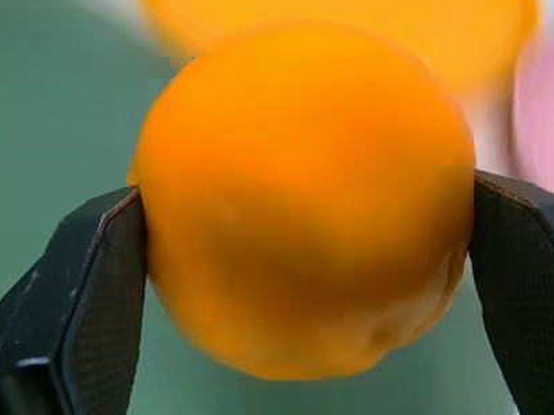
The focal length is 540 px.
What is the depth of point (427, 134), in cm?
8.7
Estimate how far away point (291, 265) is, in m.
0.08
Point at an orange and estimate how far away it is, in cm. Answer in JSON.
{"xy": [303, 168], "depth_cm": 8.1}
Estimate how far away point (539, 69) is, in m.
0.24
